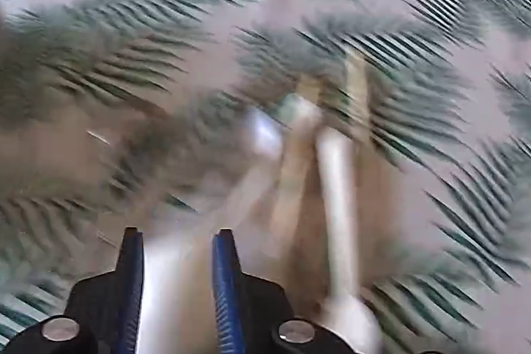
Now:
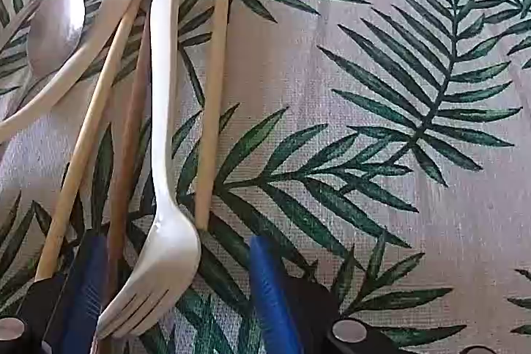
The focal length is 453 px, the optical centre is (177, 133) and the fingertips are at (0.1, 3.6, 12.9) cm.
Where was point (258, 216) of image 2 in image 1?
[392, 301]
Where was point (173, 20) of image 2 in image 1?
[347, 165]
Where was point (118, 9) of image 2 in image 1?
[295, 142]
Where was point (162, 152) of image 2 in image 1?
[347, 262]
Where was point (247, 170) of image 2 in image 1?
[383, 271]
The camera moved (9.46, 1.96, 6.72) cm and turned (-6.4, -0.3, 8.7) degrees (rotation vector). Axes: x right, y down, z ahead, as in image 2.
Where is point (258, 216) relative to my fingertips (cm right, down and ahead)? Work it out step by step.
Match in image 1: (392, 301)
Lens distortion: too large to triangulate
Depth: about 13.7 cm
Right of the camera = (x - centre x) * depth / focal length = (258 - 177) * 13.7 / 453 = 2.4 cm
Down from the camera = (y - centre y) * depth / focal length = (216 - 133) * 13.7 / 453 = 2.5 cm
From the fingertips = (right, down, depth) - fingertips = (2.4, 2.5, 13.7) - (0.1, 3.6, 12.9) = (2.3, -1.1, 0.8) cm
If I closed now, would that point be between the fingertips? maybe
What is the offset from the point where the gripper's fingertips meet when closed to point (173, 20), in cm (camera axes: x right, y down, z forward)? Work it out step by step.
Match in image 1: (347, 165)
Lens distortion: small
Without the rotation = (347, 165) rotated by (6.4, 0.3, -8.7) degrees = (349, 88)
Parallax in x = 349 - 173 = 176 px
Pixels from centre = 349 - 177 = 172 px
Depth = (focal length * move right - pixels from centre * move ahead) / parallax = (453 * 9.46 - 172 * 6.72) / 176 = (4285.38 - 1155.84) / 176 = 3129.54 / 176 = 17.8 cm
Right of the camera = (x - centre x) * depth / focal length = (173 - 177) * 17.8 / 453 = -0.2 cm
Down from the camera = (y - centre y) * depth / focal length = (20 - 133) * 17.8 / 453 = -4.4 cm
From the fingertips = (right, down, depth) - fingertips = (-0.2, -4.4, 17.8) - (0.1, 3.6, 12.9) = (-0.3, -8.0, 4.9) cm
If I closed now, would that point be between the fingertips? no
